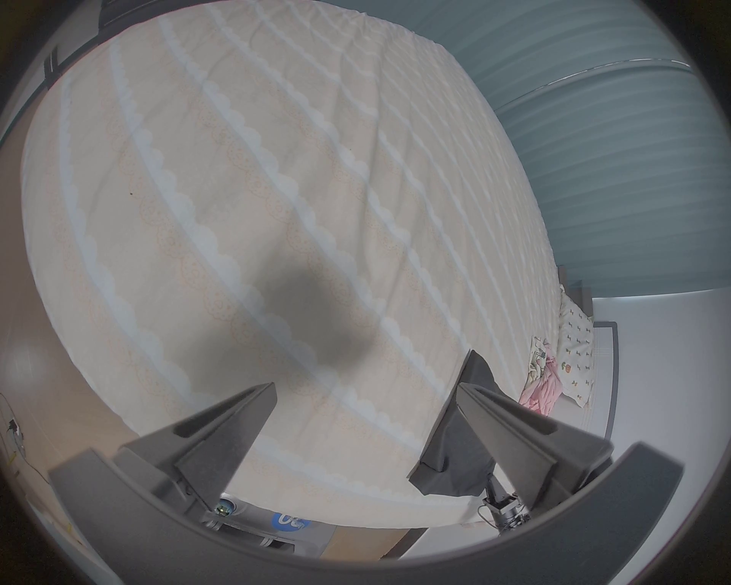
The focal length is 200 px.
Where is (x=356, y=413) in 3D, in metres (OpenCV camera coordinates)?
(-0.007, 0.112, 0.167)

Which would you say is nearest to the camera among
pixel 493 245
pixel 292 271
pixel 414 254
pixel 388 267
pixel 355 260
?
pixel 292 271

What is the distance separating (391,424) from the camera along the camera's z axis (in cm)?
18.8

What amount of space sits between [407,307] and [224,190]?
199mm

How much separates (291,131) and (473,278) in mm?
311

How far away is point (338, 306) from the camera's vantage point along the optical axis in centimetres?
16.6

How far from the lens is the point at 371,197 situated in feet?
0.63

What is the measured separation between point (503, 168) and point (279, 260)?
718mm

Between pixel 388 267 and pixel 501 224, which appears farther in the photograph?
pixel 501 224

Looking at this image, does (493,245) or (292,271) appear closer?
(292,271)

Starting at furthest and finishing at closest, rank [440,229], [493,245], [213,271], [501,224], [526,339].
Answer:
[526,339], [501,224], [493,245], [440,229], [213,271]

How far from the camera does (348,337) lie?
169mm

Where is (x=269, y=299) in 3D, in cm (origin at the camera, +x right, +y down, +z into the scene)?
(-7.0, 0.5, 13.6)

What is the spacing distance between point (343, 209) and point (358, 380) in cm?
15.7

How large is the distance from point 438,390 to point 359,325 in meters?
0.15

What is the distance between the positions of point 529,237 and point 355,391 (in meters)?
0.75

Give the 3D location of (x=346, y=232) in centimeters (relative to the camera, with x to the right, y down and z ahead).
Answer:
(-1.7, -5.4, 17.4)

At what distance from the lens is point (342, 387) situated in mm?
162

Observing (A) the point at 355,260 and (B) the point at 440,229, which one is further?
(B) the point at 440,229

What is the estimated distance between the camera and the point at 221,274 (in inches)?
4.64

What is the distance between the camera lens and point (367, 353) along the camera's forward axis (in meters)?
0.18

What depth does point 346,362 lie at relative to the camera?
0.545ft

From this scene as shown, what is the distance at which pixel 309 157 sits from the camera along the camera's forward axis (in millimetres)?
156
